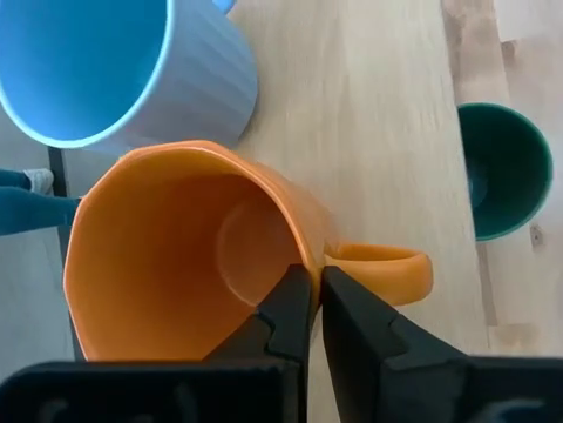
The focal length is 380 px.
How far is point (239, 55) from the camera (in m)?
0.181
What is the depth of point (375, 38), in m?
0.194
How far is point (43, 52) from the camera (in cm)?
16.7
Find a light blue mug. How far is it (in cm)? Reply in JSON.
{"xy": [126, 75], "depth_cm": 20.3}
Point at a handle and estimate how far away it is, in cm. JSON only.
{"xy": [391, 269], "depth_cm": 11.7}
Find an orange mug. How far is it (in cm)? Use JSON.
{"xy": [196, 225], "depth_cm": 16.4}
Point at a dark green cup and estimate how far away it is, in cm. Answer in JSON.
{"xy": [506, 148], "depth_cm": 24.6}
